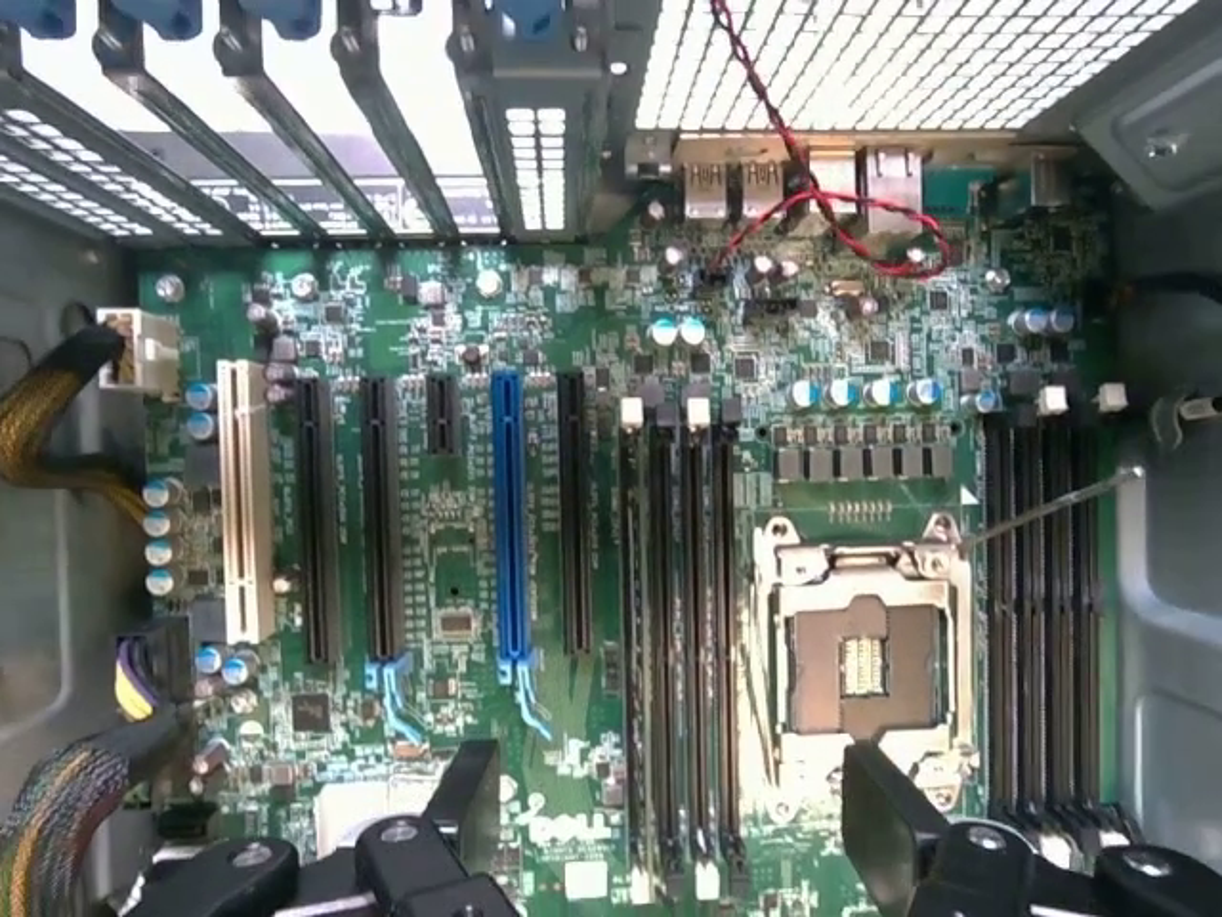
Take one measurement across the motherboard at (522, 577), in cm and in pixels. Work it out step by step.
Real size ≈ 31.1 cm
Endpoints: (162, 612), (1103, 523)
Size in the image = √((1103 − 162)² + (612 − 523)²) = 945 px
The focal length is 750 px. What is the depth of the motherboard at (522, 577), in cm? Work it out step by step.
Distance = focal length × real size ÷ size in the image = 750 × 31.1 ÷ 945 = 24.7 cm
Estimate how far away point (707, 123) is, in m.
0.204
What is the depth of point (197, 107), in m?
0.146
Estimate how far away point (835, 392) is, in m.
0.242
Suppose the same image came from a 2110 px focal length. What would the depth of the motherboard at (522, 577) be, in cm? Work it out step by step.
Distance = focal length × real size ÷ size in the image = 2110 × 31.1 ÷ 945 = 69.4 cm
